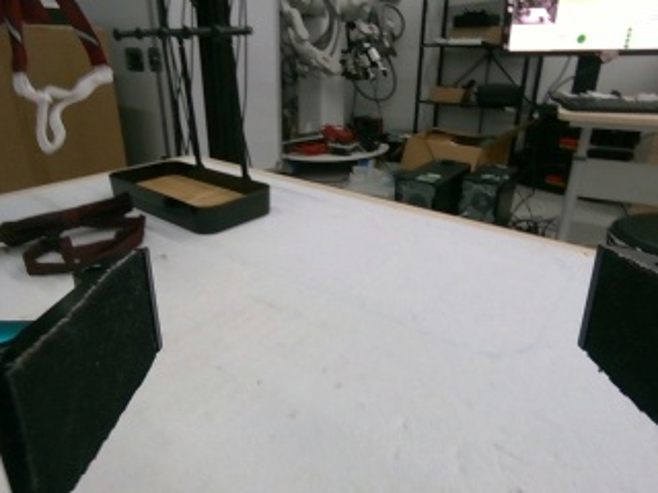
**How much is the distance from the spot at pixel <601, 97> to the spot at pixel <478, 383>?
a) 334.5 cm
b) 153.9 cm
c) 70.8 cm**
b

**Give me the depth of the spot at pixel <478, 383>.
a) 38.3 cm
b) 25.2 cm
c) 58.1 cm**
b

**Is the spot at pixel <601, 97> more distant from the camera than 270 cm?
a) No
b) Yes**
a

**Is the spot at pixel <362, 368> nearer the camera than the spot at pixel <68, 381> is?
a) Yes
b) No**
b

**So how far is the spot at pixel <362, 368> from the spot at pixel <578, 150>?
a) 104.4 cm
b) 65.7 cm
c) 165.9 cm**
c

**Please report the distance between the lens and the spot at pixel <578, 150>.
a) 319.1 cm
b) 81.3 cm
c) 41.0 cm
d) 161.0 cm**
d

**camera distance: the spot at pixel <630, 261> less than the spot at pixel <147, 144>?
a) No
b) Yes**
b

